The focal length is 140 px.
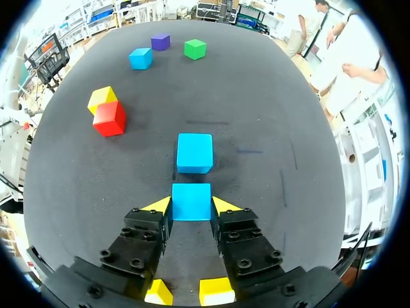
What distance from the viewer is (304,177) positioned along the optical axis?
0.14m

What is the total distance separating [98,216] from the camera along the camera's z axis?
107 millimetres

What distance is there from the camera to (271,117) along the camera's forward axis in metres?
0.17

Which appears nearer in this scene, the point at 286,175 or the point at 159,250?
the point at 159,250

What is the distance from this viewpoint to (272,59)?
258 millimetres

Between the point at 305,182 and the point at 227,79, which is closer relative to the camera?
the point at 305,182

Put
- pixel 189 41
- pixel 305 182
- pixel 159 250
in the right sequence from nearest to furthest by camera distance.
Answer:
pixel 159 250, pixel 305 182, pixel 189 41

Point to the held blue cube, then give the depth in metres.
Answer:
[191,195], 0.099 metres

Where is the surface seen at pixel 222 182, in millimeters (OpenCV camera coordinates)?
(27, 34, 135)

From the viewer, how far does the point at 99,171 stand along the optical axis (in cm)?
12.6

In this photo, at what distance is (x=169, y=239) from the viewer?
4.28 inches

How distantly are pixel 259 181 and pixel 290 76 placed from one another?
293 mm

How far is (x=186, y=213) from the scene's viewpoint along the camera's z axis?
9.3 cm

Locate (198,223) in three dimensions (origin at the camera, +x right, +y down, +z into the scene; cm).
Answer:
(0.2, 7.2, 11.8)

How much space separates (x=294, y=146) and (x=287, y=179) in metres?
0.06

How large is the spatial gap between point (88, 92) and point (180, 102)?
178mm

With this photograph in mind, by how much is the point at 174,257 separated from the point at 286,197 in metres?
0.14

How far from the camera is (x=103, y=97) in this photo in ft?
0.42
